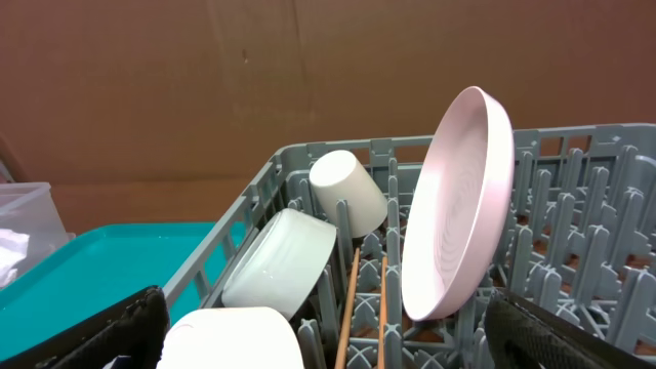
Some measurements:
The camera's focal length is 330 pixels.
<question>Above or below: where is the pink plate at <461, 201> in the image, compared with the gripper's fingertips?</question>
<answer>The pink plate at <461, 201> appears above the gripper's fingertips in the image.</answer>
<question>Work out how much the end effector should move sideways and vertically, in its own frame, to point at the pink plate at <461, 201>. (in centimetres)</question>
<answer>You'd move 11.3 cm right and 5.7 cm down.</answer>
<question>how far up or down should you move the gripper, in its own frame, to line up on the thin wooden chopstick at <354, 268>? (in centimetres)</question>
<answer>You'd move 15.7 cm down.</answer>
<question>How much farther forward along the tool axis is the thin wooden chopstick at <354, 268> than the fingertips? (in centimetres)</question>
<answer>That'd be 21.2 cm.</answer>
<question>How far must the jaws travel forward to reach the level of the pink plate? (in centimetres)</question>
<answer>17.4 cm more.</answer>
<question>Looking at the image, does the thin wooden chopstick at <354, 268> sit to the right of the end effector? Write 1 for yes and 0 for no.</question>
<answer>1</answer>
